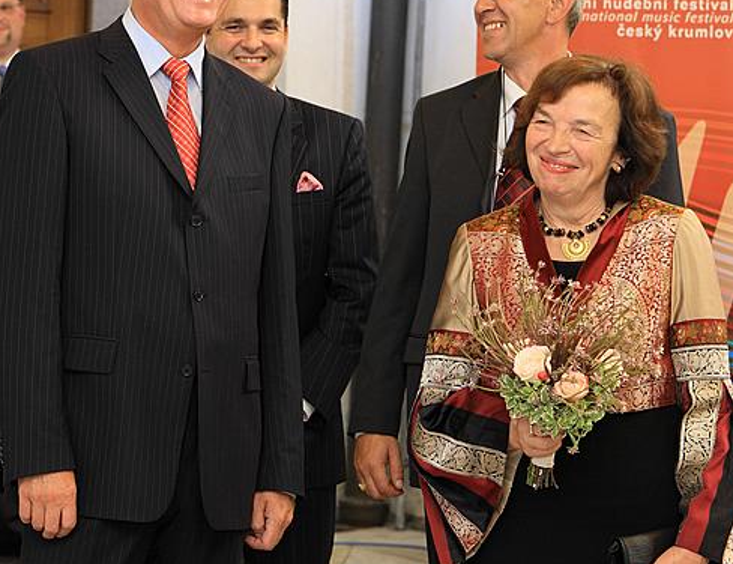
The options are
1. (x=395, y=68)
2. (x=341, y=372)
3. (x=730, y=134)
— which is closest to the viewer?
(x=341, y=372)

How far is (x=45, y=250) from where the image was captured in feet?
9.49

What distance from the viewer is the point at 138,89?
118 inches

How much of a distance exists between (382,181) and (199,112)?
3742 millimetres

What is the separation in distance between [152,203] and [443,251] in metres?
0.86

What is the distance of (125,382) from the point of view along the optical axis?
295cm

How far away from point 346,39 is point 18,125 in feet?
13.1

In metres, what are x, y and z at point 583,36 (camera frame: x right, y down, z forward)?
(0.64, -0.72, 5.29)

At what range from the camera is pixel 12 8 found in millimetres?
6052

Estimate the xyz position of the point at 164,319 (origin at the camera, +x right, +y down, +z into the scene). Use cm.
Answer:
(-33, 6, 297)

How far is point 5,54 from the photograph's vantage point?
605 centimetres

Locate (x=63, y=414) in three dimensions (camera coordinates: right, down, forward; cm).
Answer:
(-49, 21, 292)

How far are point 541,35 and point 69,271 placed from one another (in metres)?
1.23

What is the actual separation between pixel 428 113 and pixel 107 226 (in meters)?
1.03

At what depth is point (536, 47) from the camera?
12.1 feet

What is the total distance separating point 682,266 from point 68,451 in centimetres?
108

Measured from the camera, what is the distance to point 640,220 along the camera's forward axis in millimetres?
3152

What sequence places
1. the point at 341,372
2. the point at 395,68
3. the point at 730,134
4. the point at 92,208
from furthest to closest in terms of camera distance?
1. the point at 395,68
2. the point at 730,134
3. the point at 341,372
4. the point at 92,208

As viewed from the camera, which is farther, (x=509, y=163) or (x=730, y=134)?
(x=730, y=134)

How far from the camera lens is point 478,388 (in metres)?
3.16

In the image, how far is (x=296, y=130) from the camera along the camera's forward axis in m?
3.60

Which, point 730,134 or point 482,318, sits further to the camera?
point 730,134

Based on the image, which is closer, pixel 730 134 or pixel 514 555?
pixel 514 555
